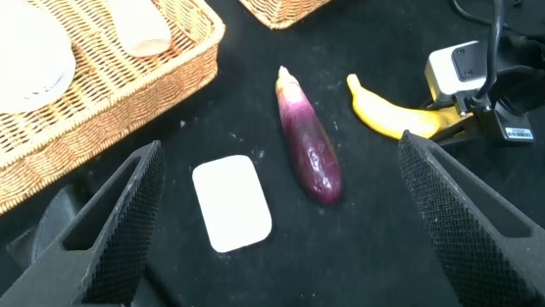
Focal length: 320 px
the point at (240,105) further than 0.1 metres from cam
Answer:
Yes.
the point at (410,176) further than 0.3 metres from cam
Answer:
No.
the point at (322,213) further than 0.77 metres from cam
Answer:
No.
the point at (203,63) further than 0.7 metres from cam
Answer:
No.
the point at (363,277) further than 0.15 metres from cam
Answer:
Yes.
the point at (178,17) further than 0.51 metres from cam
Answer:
No.
